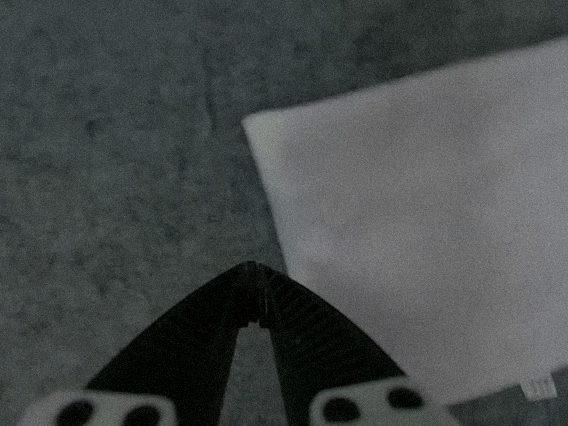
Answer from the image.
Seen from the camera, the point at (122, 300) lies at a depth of nineteen centimetres.
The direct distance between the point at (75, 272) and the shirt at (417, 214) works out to sixteen centimetres.
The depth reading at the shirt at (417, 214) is nineteen centimetres.
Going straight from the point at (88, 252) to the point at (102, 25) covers ten centimetres.
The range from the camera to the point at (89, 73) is eighteen centimetres.
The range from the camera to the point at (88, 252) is eighteen centimetres.
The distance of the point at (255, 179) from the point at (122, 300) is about eight centimetres.
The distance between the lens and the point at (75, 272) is nineteen centimetres.
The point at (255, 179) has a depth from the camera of nineteen centimetres.
